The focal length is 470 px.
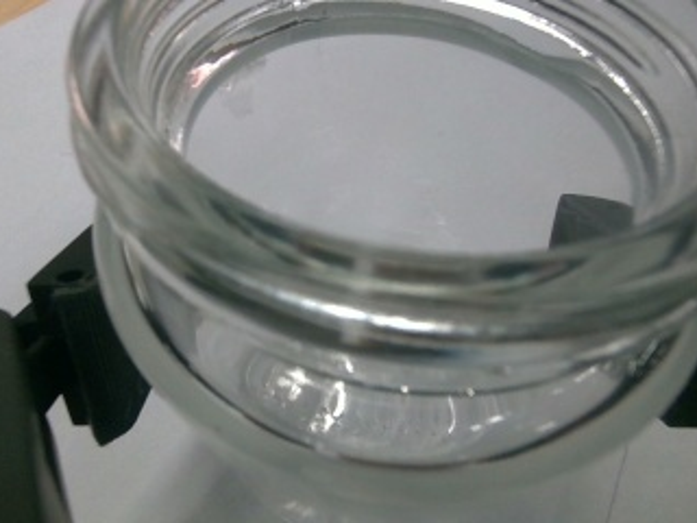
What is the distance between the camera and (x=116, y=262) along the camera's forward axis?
8.3cm

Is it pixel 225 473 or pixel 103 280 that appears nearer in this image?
pixel 103 280

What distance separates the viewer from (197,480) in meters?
0.120

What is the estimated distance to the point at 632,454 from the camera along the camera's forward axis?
0.129 meters

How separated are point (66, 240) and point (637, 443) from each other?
0.186m

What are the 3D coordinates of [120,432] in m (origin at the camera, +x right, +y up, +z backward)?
(-0.041, -0.031, -0.083)

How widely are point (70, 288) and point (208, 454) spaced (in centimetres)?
6.8

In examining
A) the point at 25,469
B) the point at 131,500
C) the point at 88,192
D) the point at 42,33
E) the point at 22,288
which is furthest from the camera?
the point at 42,33

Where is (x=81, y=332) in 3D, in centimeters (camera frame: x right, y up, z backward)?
(-4.3, -1.1, -7.5)

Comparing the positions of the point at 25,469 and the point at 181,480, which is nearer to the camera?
the point at 25,469

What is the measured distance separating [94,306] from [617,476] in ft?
0.438

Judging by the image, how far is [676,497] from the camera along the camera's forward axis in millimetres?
124

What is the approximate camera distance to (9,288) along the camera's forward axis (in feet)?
0.479

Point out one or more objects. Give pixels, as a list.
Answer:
- jar (425,327)

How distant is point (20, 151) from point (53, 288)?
13.6 cm

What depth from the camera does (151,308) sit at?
8.1cm

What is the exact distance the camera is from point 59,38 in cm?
21.5

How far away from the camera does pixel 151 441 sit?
0.125m
